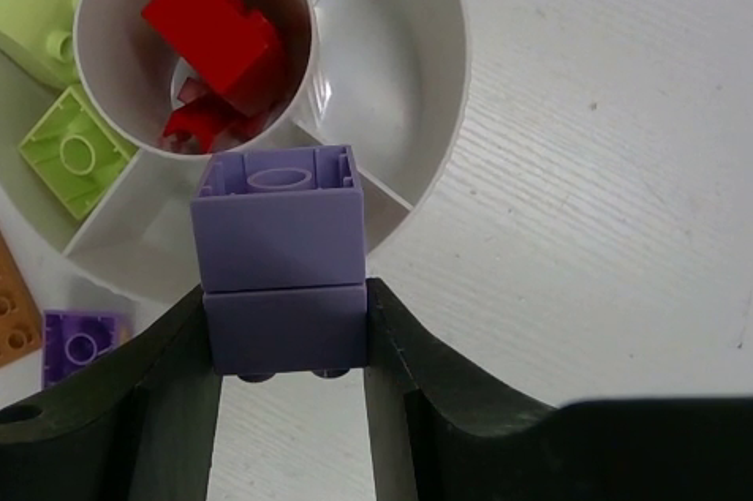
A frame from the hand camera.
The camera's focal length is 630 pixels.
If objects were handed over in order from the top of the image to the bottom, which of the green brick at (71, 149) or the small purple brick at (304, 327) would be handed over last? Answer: the small purple brick
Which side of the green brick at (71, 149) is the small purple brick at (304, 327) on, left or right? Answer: right
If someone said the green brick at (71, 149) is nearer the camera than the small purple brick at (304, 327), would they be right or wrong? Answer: wrong
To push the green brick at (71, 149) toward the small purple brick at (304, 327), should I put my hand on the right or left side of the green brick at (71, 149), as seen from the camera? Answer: left
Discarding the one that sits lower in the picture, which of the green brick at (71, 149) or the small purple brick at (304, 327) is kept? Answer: the green brick
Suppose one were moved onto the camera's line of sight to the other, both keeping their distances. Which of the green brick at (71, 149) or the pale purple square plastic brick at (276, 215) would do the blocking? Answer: the pale purple square plastic brick
